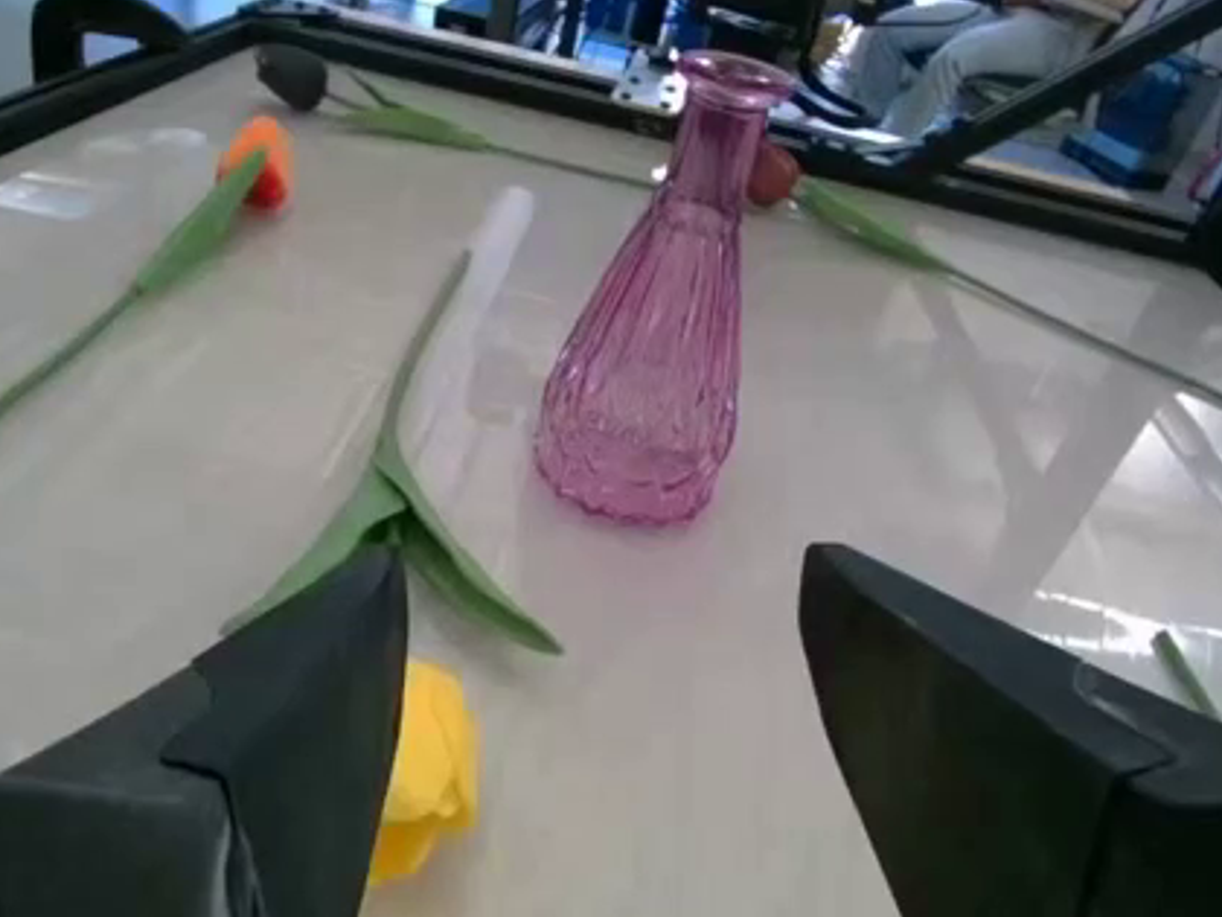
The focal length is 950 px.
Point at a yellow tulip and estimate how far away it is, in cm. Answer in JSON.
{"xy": [429, 810], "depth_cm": 19.7}
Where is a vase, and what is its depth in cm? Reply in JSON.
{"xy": [635, 432], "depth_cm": 31.2}
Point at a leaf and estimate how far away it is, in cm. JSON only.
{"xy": [196, 240], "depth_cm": 42.3}
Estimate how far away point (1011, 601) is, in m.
0.328
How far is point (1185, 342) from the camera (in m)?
0.559
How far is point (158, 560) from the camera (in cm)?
27.6
